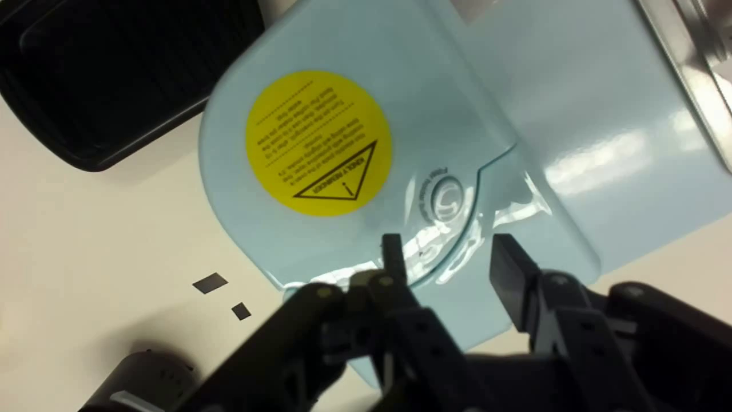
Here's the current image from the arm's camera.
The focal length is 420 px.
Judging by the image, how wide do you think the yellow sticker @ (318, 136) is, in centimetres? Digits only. 6.4
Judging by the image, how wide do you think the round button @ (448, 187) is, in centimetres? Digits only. 1.3
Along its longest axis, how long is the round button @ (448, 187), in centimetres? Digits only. 2.0
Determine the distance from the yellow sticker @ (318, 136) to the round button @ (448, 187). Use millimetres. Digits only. 60
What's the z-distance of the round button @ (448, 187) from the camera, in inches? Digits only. 7.1
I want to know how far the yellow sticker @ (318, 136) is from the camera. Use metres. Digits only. 0.180
